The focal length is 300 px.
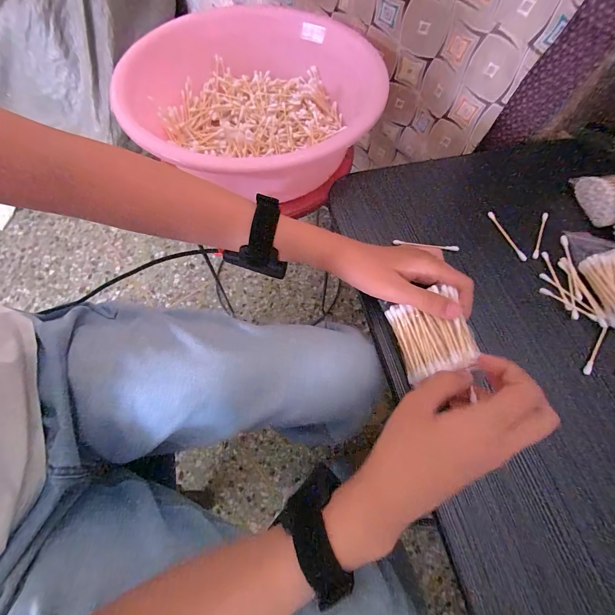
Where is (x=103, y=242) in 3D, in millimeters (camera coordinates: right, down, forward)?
(-619, -197, 911)

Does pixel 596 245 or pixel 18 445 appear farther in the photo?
pixel 596 245

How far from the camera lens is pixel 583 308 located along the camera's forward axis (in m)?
0.295

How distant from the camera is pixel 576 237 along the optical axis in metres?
0.314

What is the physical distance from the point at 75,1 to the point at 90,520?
3.253 ft

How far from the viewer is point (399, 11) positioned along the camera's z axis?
392 millimetres

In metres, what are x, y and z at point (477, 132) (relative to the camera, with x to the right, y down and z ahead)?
(0.247, -0.254, 0.435)

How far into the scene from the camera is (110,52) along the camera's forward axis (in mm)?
714

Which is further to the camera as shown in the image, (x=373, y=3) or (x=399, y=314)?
(x=373, y=3)

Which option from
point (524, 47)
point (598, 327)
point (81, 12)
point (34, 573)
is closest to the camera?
point (34, 573)

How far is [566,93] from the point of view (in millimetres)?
349

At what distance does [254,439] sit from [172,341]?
0.468 meters

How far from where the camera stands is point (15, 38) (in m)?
0.727

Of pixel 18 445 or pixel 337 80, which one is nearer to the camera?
pixel 18 445

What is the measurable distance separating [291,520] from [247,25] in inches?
25.46

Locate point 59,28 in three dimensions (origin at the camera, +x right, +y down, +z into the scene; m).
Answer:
(-0.555, -0.622, 0.670)

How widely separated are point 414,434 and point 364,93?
0.473 metres

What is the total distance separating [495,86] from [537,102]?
0.054m

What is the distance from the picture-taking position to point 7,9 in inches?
26.99

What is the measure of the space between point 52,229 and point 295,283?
77.1 centimetres

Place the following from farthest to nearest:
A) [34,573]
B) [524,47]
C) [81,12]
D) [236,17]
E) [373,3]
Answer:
1. [81,12]
2. [236,17]
3. [373,3]
4. [524,47]
5. [34,573]

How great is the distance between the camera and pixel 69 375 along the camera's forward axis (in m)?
0.301

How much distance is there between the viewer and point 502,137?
1.387ft
